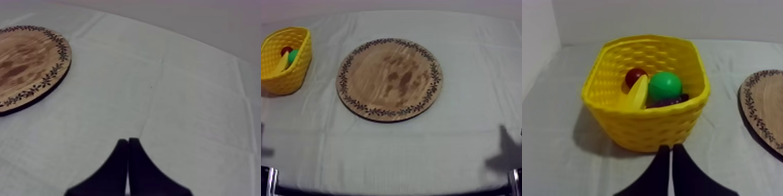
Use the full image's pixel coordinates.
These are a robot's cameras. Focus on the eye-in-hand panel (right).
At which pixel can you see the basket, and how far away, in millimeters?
(647, 130), 270 millimeters

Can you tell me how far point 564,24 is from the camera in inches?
24.75

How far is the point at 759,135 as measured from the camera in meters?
0.325

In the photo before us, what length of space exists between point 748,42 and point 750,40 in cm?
2.2

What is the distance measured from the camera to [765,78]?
1.514ft

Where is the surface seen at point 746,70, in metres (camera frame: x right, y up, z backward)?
(0.254, 0.077, -0.504)

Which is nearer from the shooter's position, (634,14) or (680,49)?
(680,49)

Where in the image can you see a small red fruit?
[634, 77]

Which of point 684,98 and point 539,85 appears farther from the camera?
point 539,85

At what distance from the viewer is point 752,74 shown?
1.537ft

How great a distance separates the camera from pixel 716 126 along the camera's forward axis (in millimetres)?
366

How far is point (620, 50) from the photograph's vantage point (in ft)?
1.376

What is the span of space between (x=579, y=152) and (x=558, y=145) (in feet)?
0.168

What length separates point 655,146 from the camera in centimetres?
30.0

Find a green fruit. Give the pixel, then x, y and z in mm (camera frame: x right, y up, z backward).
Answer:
(665, 86), at (25, 22, -371)

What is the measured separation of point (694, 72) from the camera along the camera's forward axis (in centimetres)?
35.9

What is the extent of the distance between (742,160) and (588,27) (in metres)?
0.605

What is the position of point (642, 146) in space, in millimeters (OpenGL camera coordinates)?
(-16, -74, -302)

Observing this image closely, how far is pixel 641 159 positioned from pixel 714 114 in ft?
0.566

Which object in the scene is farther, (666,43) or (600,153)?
(666,43)
